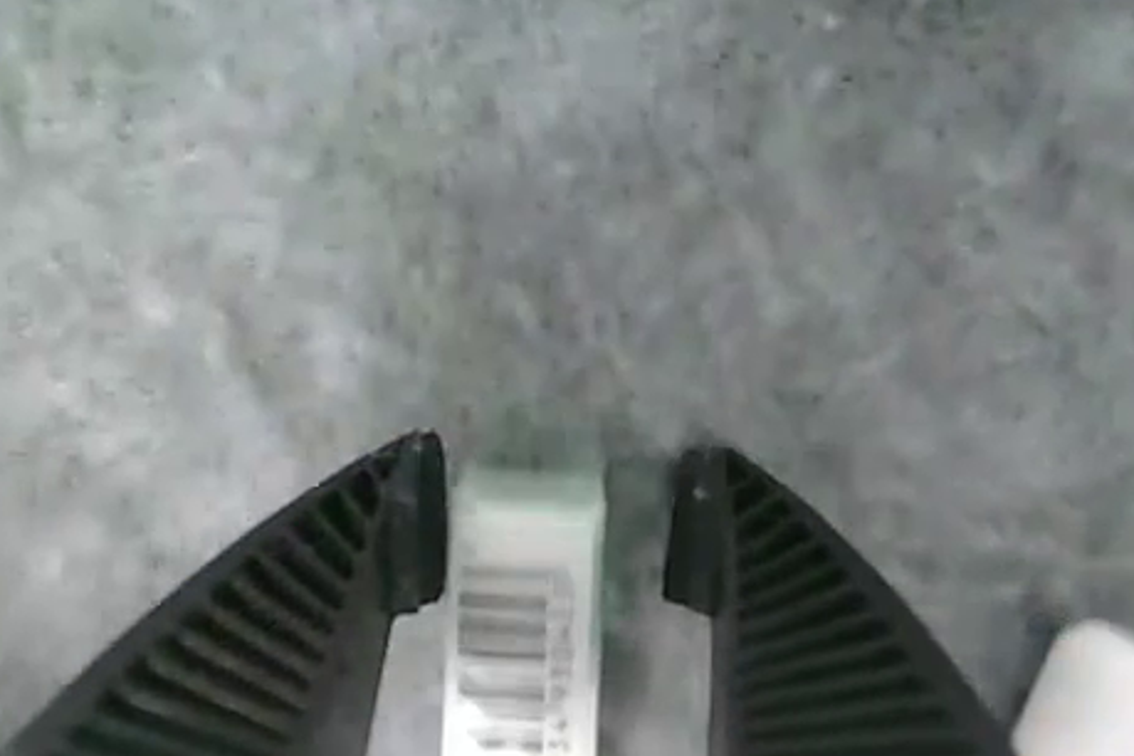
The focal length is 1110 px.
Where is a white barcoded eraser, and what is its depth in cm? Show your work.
Position in the image: (522, 648)
Opposite edges: (445, 671), (598, 675)
Apparent span = sqrt((598 - 445)^2 + (675 - 671)^2) = 153 px
Real span ≈ 1.6 cm
Distance from the camera = focal length * real span / apparent span = 1110 * 1.6 / 153 = 11.6 cm
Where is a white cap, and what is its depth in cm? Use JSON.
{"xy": [1088, 695], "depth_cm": 11.1}
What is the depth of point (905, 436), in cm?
11.7
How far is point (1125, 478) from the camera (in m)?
0.12
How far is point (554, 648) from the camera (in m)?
0.12
